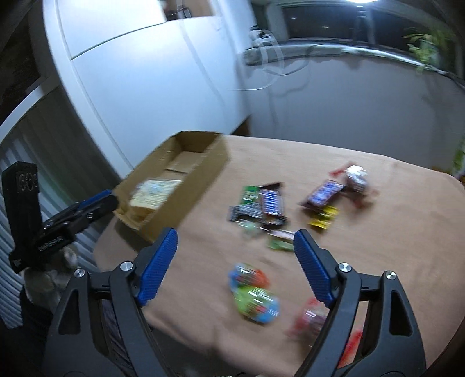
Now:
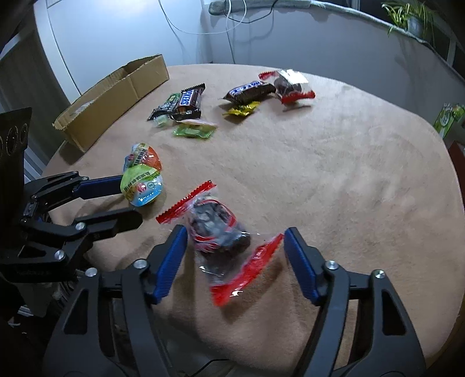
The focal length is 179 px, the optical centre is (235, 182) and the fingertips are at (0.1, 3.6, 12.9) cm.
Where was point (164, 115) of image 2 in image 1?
[251, 222]
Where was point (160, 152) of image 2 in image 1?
[264, 268]
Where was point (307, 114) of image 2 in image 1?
[373, 214]
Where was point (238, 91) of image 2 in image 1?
[319, 198]
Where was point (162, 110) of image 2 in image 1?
[247, 214]
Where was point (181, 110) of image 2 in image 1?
[269, 218]
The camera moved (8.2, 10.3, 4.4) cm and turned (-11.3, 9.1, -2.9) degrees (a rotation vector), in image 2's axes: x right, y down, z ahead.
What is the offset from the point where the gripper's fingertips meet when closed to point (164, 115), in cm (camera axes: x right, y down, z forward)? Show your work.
Match in image 1: (251, 222)
Lens distortion: too large to triangulate
Depth ≈ 22.3 cm
Right of the camera ≈ -9.8 cm
Down from the camera ≈ -9.4 cm
Offset = (right, down, depth) − fingertips = (-9.8, -9.4, 22.3) − (0.1, 3.6, 12.9) = (-9.9, -13.0, 9.4) cm
Is that point where the fingertips would close? no
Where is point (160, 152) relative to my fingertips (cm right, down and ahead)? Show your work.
Match in image 1: (264, 268)
Lens distortion: too large to triangulate
Depth ≈ 19.2 cm
Right of the camera ≈ -8.6 cm
Down from the camera ≈ -3.5 cm
Offset = (right, down, depth) − fingertips = (-8.6, -3.5, 19.2) − (0.1, 3.6, 12.9) = (-8.7, -7.1, 6.3) cm
Is that point where the fingertips would close? no
